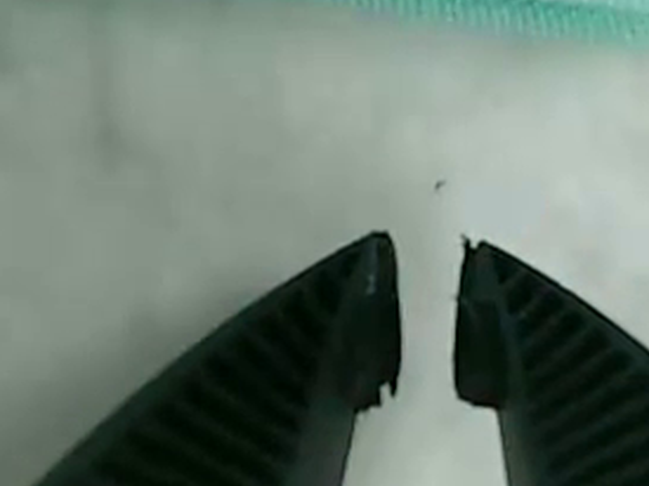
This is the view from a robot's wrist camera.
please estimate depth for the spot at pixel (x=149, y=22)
6.3 in
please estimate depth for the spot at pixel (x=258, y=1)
6.5 in
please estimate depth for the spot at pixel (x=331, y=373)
4.6 in
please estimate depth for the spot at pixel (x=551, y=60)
6.6 in
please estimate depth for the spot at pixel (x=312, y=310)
4.9 in
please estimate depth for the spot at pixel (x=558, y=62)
6.6 in
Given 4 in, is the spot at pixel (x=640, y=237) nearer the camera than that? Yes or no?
no
